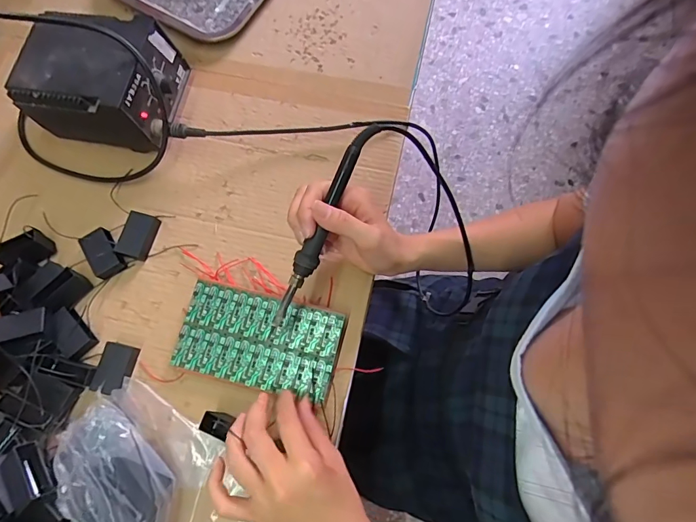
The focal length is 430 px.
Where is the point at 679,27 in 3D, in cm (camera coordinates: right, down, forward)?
(116.1, -81.9, 149.6)

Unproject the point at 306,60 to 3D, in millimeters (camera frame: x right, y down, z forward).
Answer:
(-51, -247, 526)

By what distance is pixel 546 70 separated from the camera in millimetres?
1365

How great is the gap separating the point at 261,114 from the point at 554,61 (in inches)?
49.39

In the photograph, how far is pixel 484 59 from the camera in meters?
1.386

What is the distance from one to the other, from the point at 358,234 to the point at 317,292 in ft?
0.352

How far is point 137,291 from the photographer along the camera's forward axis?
45.8 centimetres

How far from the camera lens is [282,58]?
0.529m

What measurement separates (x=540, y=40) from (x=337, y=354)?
4.736 feet

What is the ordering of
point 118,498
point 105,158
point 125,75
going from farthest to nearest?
1. point 105,158
2. point 125,75
3. point 118,498

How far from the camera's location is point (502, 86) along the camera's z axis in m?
1.362

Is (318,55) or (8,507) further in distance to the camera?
(318,55)

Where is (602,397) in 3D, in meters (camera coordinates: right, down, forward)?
(0.053, 0.028, 0.088)

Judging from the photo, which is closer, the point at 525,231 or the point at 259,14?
the point at 525,231

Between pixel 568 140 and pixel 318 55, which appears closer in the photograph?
pixel 318 55

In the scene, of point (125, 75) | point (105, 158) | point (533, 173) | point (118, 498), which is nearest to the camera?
point (118, 498)

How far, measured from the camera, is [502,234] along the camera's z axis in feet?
1.514

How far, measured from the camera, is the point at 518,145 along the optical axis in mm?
1308

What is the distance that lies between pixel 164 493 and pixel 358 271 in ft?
0.898

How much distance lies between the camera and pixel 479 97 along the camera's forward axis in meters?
1.346

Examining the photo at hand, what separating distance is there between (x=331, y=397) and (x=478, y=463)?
0.150 metres

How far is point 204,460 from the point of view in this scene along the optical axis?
0.397 m

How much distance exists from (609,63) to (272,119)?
4.566ft
